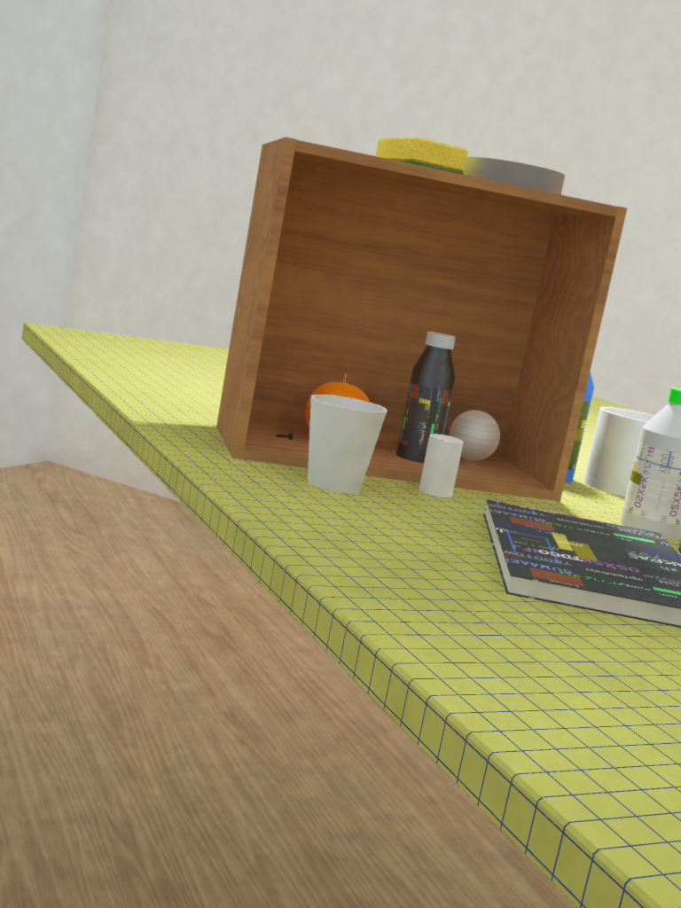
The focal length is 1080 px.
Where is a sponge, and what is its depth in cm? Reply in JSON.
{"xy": [424, 153], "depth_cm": 106.2}
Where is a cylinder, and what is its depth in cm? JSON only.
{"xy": [441, 465], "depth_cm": 104.0}
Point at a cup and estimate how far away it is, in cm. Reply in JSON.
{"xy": [341, 441], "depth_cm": 97.4}
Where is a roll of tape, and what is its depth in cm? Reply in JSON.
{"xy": [515, 174], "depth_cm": 107.1}
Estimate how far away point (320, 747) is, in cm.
243.5
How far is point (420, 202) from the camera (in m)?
1.185
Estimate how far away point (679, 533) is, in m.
1.056
